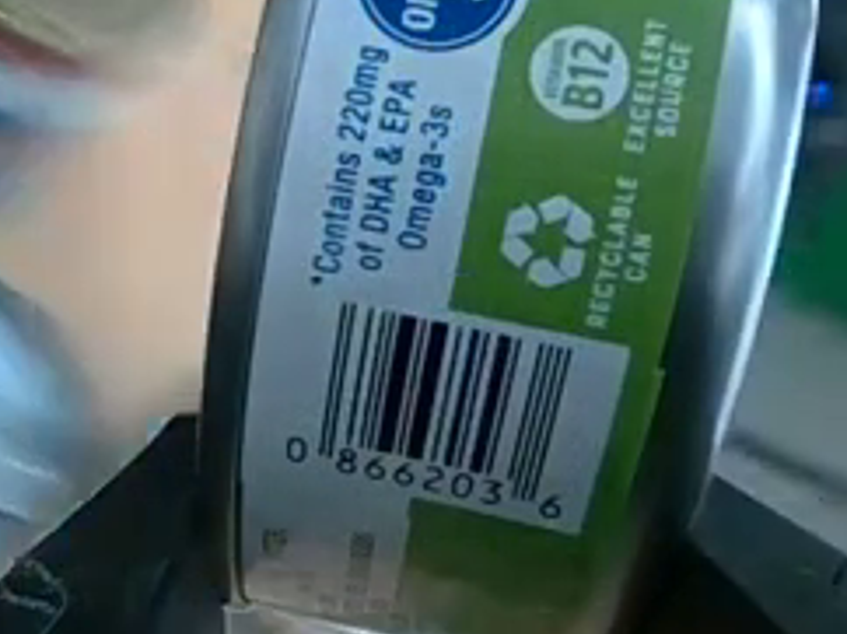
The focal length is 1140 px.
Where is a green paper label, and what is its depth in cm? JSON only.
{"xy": [509, 187], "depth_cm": 7.4}
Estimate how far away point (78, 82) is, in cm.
27.7
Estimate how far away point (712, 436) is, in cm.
7.8
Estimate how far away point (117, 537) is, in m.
0.077
